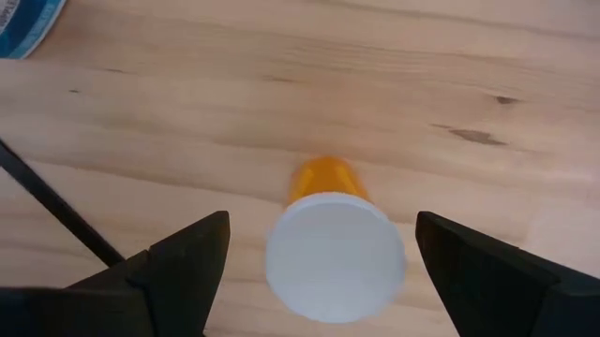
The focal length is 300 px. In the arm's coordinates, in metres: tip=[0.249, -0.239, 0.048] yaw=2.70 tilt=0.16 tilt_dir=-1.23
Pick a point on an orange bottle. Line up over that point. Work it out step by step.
Orange bottle: at (335, 253)
Where the gripper would land: (327, 221)
Error right in the picture ~ 0.002 m
Error up in the picture ~ -0.002 m
Picture right, in the arm's axes = (cos(yaw), sin(yaw)) = (cos(2.70), sin(2.70)) = (-0.904, 0.427)
Picture up, in the arm's axes = (-sin(yaw), cos(yaw)) = (-0.427, -0.904)
Move = error right * picture right + error up * picture up = 0.002 * (-0.904, 0.427) + (-0.002) * (-0.427, -0.904) = (-0.001, 0.003) m
New position = tip + move = (0.249, -0.239) + (-0.001, 0.003) = (0.248, -0.236) m
Distance to move = sqrt((-0.001)**2 + 0.003**2) = 0.003 m
Lined up before the move (within 0.02 m)? 0.003 < 0.02, so yes
